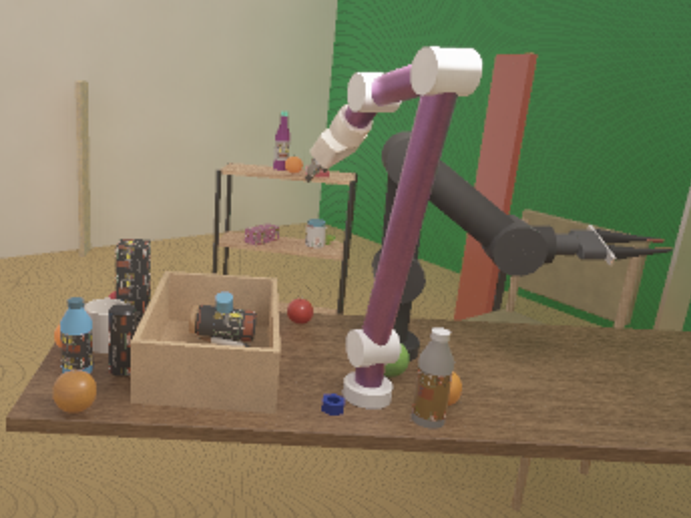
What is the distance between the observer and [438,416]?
1123mm

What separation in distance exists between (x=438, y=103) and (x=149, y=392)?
67.7 cm

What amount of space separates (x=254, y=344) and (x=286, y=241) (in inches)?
48.98

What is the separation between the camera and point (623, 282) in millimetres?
2176

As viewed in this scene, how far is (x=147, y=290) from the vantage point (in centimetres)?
132.5

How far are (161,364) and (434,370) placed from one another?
1.530 ft

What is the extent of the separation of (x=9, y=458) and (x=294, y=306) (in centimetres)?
123.6

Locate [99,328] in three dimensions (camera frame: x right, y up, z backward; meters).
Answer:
(-0.503, -0.144, -1.203)

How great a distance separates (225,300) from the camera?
4.263 ft

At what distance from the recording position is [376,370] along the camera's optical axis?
115.4 centimetres

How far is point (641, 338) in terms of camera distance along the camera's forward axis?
1.656m

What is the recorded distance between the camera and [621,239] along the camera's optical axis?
4.466ft

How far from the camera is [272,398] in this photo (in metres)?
1.088

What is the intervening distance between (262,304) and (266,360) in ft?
1.216

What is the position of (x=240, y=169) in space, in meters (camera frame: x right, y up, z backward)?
(-0.421, 0.353, -2.410)

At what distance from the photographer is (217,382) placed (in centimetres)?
106.7

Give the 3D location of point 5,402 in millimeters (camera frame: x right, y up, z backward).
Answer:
(-1317, -565, -2217)
